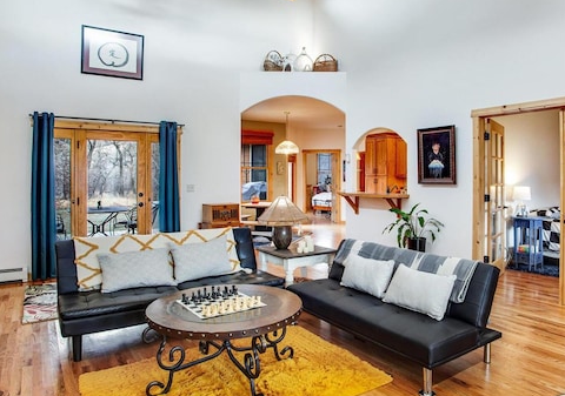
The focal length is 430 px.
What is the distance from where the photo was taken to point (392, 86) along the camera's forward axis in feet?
19.1

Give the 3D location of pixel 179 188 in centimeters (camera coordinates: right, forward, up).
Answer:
(-151, 653, 14)

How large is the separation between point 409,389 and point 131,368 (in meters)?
1.78

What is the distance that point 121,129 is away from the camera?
6176 mm

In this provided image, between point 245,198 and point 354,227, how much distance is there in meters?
4.51

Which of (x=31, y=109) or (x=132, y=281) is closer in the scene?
(x=132, y=281)

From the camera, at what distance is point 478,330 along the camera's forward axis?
2614 millimetres

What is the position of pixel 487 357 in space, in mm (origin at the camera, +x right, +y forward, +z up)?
(1371, 2767, -1068)

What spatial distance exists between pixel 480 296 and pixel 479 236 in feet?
7.97

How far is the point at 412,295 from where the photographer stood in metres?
2.85

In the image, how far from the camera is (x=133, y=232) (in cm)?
642

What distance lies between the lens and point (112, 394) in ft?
8.35

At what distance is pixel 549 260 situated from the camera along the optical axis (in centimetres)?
587

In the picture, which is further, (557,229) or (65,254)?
(557,229)

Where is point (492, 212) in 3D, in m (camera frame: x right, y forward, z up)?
(2.58, 5.12, -0.17)

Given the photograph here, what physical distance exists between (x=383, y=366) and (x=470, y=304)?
0.70 metres

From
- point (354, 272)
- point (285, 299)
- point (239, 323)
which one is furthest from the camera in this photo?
point (354, 272)

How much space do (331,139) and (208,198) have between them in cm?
552

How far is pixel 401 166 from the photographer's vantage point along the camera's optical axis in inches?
366

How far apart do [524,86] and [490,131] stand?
2.35 ft

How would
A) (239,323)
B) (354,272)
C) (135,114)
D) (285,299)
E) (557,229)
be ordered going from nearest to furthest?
(239,323) < (285,299) < (354,272) < (557,229) < (135,114)

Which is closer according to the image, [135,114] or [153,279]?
[153,279]

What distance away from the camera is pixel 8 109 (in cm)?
554
